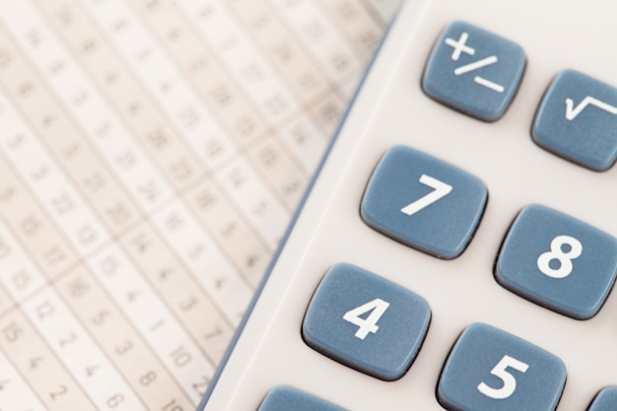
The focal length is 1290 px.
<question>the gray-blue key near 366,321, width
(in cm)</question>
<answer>I'd estimate 1.2 centimeters.</answer>
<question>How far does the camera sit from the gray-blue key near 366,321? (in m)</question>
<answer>Roughly 0.131 meters.</answer>
